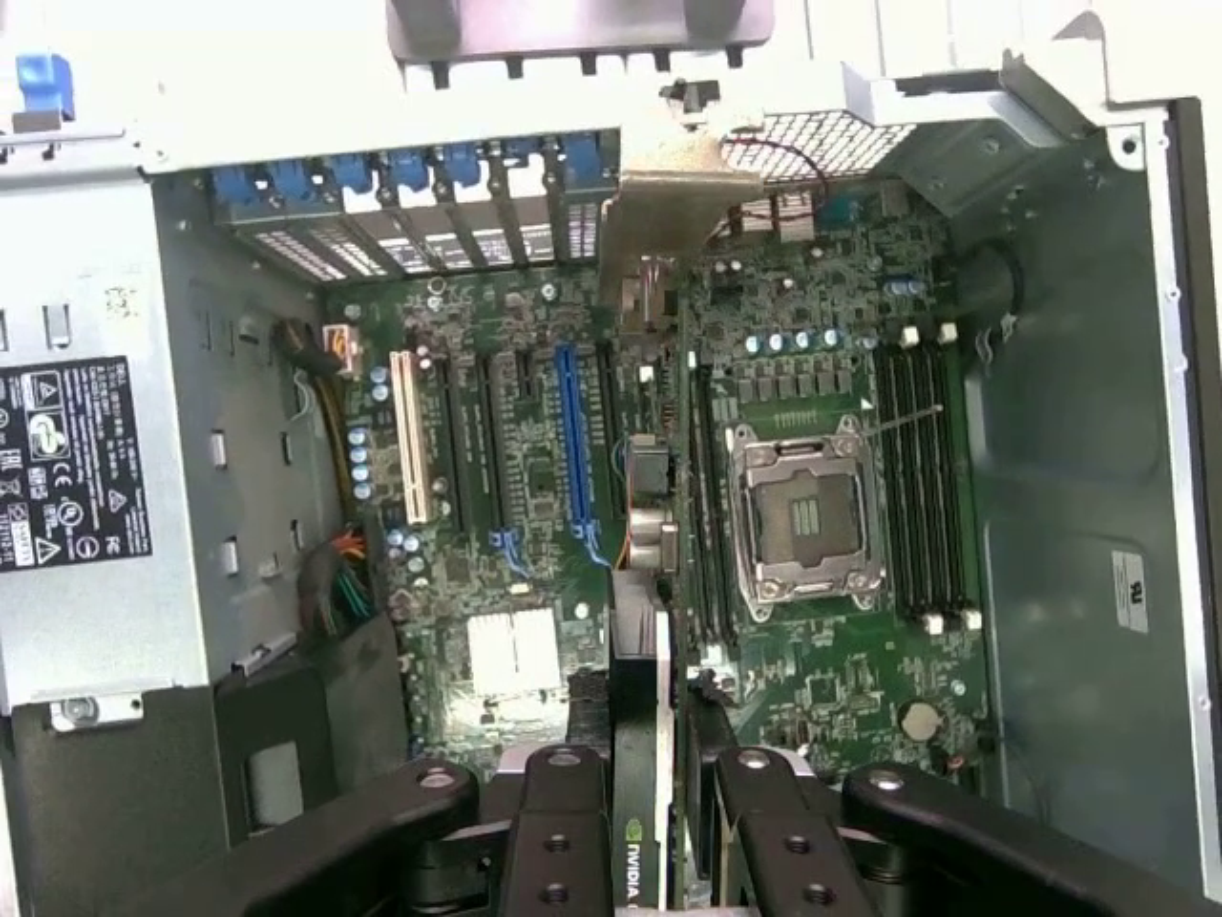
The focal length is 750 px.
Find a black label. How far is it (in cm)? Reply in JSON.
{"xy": [65, 459], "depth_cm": 23.7}
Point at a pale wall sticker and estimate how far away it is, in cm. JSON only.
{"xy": [1125, 595], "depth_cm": 28.2}
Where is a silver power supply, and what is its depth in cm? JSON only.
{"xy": [134, 266], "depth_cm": 23.7}
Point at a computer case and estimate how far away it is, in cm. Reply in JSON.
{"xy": [1072, 383], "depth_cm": 30.4}
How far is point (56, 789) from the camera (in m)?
0.24
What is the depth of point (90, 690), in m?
0.24
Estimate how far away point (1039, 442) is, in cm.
33.4
